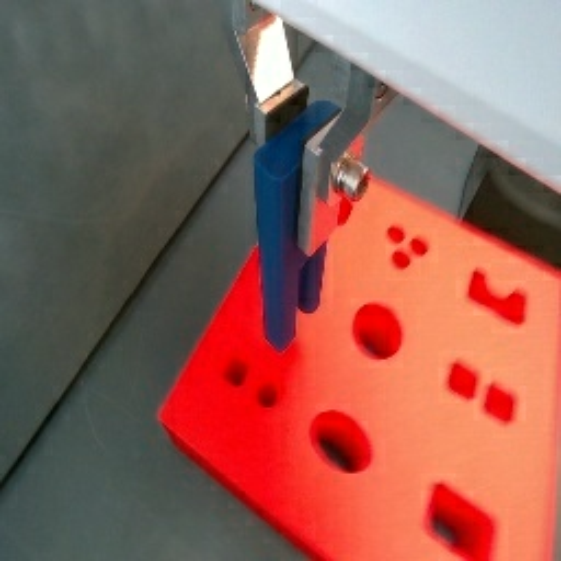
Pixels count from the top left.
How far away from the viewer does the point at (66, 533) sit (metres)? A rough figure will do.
0.23 m
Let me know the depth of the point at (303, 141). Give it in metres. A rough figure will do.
0.13 m
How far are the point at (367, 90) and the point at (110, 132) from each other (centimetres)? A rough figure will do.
27 cm
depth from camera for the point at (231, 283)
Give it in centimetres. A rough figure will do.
33 cm
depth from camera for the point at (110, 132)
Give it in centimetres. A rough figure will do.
30 cm
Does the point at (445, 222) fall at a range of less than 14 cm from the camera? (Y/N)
N
